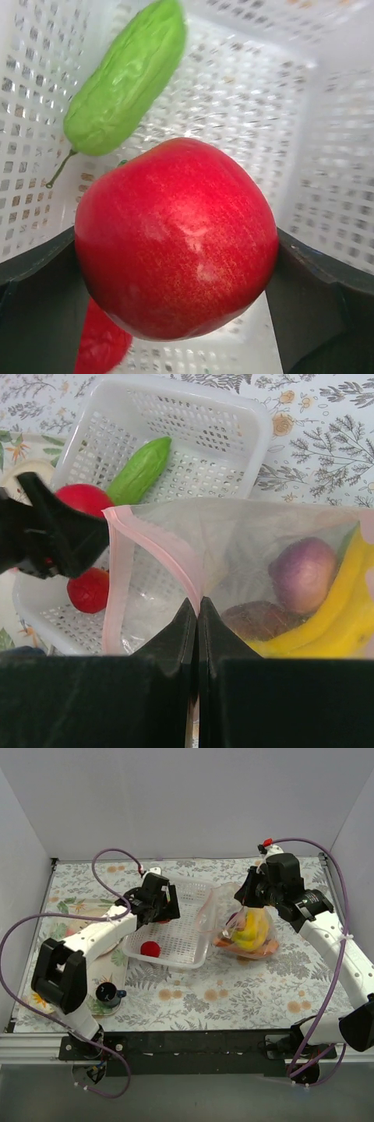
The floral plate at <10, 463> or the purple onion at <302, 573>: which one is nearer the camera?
The purple onion
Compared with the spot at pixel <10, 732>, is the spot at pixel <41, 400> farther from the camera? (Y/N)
Y
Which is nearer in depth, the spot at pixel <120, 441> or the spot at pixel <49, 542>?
The spot at pixel <49, 542>
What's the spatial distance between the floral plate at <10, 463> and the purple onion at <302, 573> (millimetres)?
610 millimetres
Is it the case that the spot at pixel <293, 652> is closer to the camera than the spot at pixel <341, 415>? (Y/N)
Y
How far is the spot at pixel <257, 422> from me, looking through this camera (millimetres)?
306 millimetres
